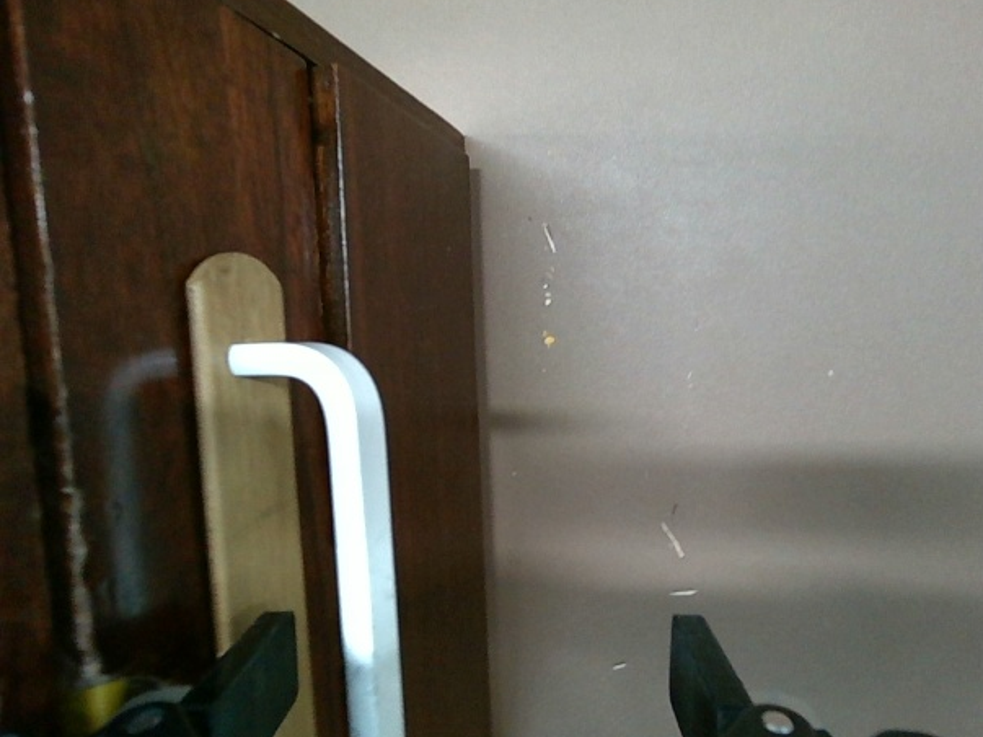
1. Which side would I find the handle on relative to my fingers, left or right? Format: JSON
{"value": "left"}
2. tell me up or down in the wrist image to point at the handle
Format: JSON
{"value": "up"}
